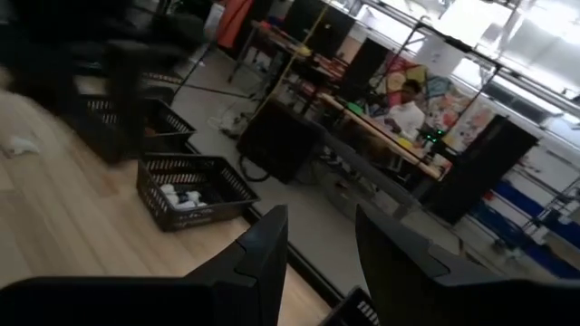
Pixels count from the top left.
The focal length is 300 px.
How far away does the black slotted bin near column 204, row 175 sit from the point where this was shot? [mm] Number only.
497

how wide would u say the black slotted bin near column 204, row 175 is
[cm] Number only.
16.5

